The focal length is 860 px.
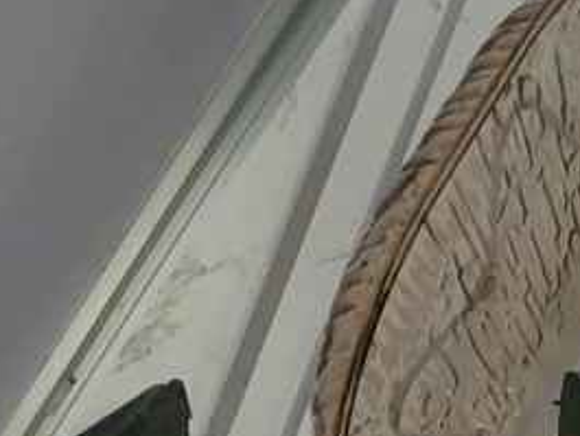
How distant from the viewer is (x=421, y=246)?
15.0 centimetres

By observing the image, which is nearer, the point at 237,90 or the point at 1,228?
the point at 1,228

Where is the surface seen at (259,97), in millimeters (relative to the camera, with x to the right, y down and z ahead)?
(-12, -48, 359)

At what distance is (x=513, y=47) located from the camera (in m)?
0.149

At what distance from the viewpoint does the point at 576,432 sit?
128 millimetres

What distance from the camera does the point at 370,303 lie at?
140mm

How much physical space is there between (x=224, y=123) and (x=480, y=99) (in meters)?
0.225

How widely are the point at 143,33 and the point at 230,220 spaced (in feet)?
0.243

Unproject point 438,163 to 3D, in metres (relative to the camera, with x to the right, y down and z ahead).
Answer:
(0.025, -0.009, 0.145)

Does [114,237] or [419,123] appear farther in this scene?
[114,237]

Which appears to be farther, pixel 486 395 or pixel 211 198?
pixel 211 198

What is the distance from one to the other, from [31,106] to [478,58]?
190 mm

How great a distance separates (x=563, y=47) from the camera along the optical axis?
163mm

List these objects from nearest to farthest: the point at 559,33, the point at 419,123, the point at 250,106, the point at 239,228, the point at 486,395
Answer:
1. the point at 559,33
2. the point at 486,395
3. the point at 419,123
4. the point at 239,228
5. the point at 250,106

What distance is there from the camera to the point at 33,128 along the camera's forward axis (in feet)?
1.002

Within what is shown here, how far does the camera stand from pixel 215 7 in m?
0.341

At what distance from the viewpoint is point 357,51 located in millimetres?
299

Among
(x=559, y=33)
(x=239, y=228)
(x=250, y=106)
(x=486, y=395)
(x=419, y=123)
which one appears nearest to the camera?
(x=559, y=33)

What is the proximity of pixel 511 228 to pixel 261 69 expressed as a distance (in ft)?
0.652

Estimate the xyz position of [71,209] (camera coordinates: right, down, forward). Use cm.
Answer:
(-8.4, -0.3, 34.3)

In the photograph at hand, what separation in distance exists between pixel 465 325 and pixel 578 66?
0.193ft

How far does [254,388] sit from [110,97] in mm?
119

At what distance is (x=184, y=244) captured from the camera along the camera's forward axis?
32.0 cm
